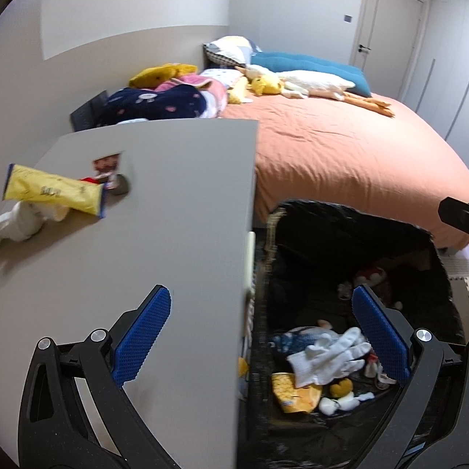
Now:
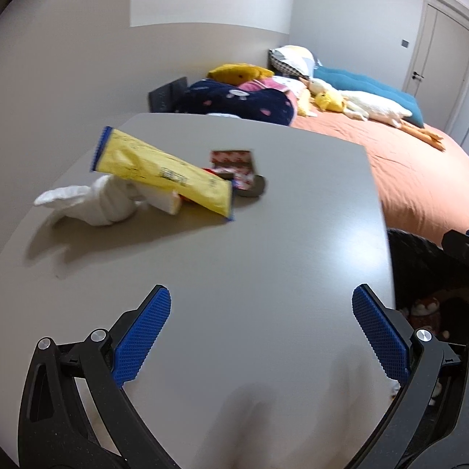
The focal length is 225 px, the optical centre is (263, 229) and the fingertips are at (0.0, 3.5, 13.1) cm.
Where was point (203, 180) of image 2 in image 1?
[74, 189]
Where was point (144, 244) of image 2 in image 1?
[47, 249]
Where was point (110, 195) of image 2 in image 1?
[22, 215]
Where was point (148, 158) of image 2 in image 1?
[34, 181]
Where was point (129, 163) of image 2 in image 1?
[23, 189]
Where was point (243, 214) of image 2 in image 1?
[112, 211]
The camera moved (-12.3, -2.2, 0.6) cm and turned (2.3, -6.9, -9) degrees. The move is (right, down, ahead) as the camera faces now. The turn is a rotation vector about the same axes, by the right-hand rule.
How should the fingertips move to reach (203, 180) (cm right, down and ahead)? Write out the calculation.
Match in image 1: (74, 189)
Lens distortion: too large to triangulate
Depth by eye ≈ 20.1 cm
Right of the camera ≈ -5.6 cm
Down from the camera ≈ -4.5 cm
From the fingertips = (right, down, depth) - fingertips = (-5.6, -4.5, 20.1) - (0.0, 3.5, 13.1) = (-5.6, -8.0, 7.0) cm
Between the fingers? no
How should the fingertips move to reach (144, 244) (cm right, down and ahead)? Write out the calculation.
Match in image 1: (47, 249)
Lens distortion: too large to triangulate
Depth by eye ≈ 19.5 cm
Right of the camera ≈ -11.5 cm
Down from the camera ≈ 1.5 cm
From the fingertips = (right, down, depth) - fingertips = (-11.5, 1.5, 19.5) - (0.0, 3.5, 13.1) = (-11.5, -2.0, 6.4) cm
Between the fingers? no
